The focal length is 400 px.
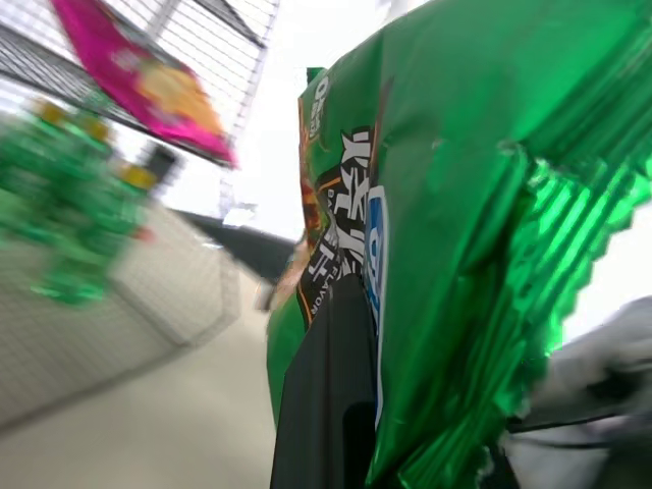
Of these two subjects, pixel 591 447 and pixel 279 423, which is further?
pixel 591 447

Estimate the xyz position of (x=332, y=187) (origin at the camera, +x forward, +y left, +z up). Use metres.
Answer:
(0.119, -0.002, 0.018)

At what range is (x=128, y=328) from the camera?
43.7 cm

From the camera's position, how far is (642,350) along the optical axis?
0.897 feet

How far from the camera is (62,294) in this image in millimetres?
395

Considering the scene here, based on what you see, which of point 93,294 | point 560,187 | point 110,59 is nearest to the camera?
point 560,187

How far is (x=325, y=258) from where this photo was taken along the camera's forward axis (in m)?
0.13

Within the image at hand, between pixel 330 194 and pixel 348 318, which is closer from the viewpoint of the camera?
pixel 348 318

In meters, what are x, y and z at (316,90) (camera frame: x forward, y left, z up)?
(0.124, 0.003, 0.049)

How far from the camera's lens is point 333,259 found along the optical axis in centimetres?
12.0

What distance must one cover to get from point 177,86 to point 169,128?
0.211 ft

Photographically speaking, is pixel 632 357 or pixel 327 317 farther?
pixel 632 357

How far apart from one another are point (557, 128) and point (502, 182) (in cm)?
1.1

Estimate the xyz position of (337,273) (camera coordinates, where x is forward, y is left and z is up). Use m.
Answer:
(0.117, -0.003, -0.008)

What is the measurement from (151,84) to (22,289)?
232 mm

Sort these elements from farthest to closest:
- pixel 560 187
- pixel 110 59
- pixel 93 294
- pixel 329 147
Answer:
pixel 93 294, pixel 110 59, pixel 329 147, pixel 560 187

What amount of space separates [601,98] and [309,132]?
3.58 inches

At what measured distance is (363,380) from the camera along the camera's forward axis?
65 mm

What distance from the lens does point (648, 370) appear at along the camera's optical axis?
0.27 metres

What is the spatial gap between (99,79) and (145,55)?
0.06 metres

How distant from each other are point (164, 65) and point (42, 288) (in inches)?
9.57

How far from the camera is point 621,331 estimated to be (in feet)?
0.97

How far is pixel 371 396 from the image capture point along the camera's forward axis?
2.50 inches
